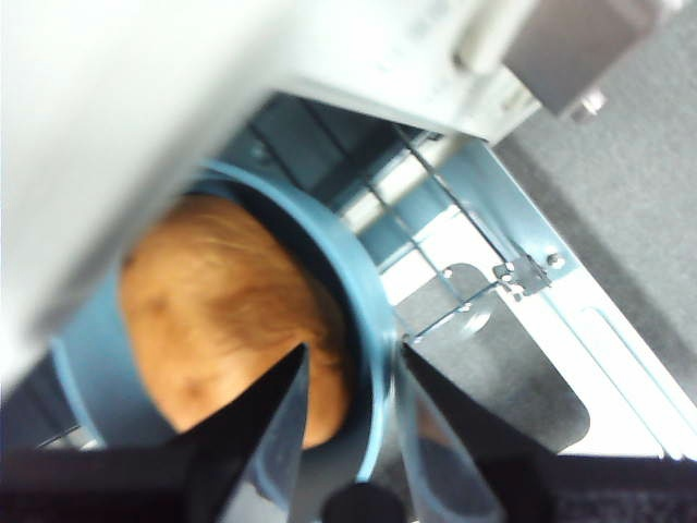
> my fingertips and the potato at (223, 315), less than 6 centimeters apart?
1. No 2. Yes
2.
